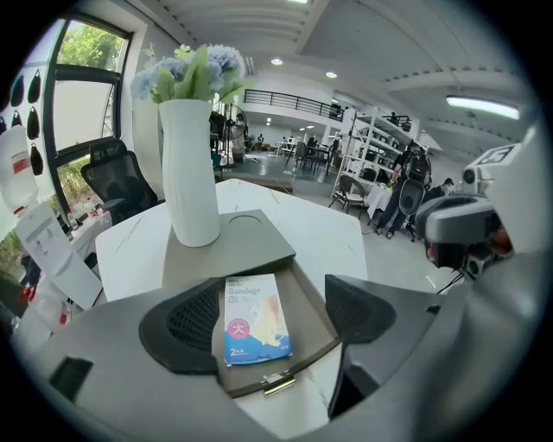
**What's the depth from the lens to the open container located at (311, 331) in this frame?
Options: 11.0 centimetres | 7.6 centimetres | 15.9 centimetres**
15.9 centimetres

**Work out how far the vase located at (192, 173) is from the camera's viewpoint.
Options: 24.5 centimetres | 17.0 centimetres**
17.0 centimetres

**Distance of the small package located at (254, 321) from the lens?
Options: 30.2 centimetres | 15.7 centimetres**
15.7 centimetres

